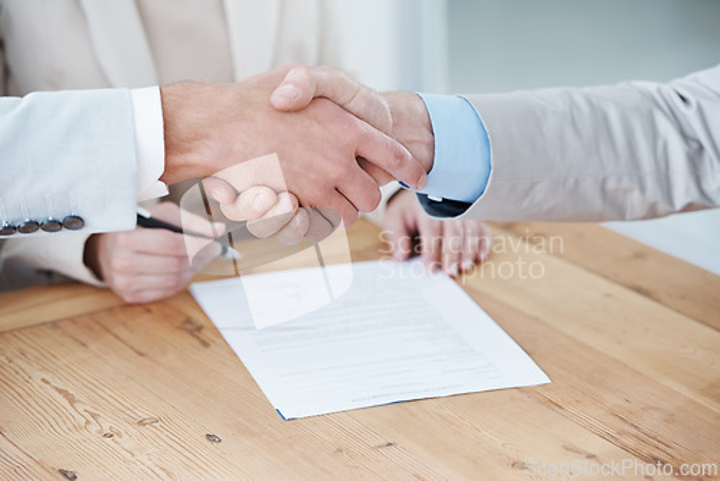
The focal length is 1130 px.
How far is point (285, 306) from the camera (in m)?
0.952
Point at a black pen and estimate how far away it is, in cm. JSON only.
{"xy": [169, 226], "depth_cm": 101.4}
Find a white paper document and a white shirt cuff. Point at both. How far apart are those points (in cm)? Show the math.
White paper document: pixel (363, 339), depth ≈ 90.9 cm
White shirt cuff: pixel (149, 143), depth ≈ 87.4 cm
Difference in the image plane ≈ 22.8 cm
Depth difference = 90.9 - 87.4 = 3.5 cm
Total distance = sqrt(difference in the image plane^2 + depth difference^2) = sqrt(22.8^2 + 3.5^2) = 23.1 cm
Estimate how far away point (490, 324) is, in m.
0.934
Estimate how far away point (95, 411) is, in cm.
82.0
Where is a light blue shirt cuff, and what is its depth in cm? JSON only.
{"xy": [457, 150], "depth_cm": 98.4}
